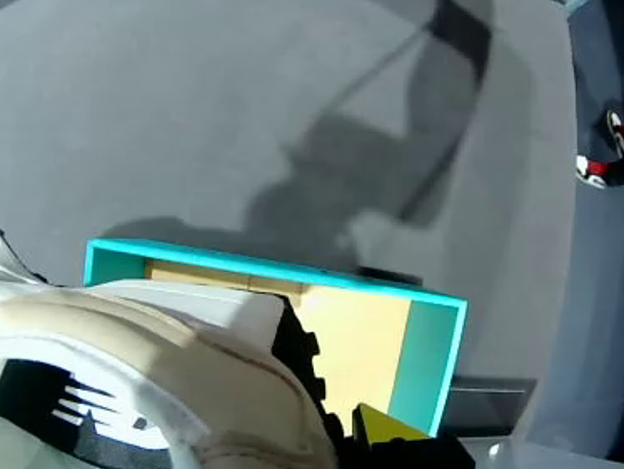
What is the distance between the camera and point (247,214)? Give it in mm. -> 441 mm
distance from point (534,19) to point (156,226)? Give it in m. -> 0.738 m
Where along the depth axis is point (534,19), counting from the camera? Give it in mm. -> 481 mm
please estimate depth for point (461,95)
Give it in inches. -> 18.3 in
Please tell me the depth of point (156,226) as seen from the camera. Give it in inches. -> 17.0 in
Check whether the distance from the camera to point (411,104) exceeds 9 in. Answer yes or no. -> Yes
